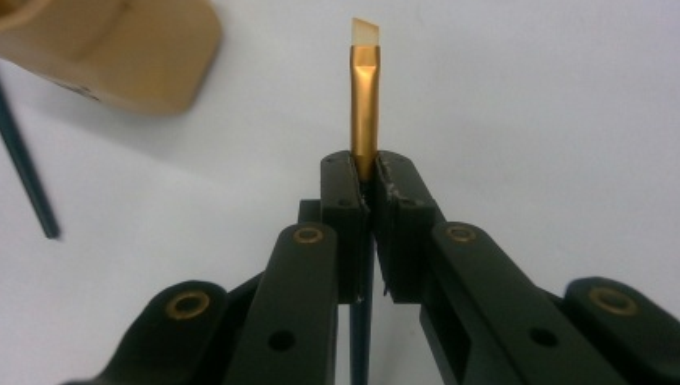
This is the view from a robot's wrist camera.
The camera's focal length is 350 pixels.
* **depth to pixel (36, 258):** 0.173 m
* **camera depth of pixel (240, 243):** 0.159 m
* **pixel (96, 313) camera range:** 0.165 m
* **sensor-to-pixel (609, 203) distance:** 0.138 m
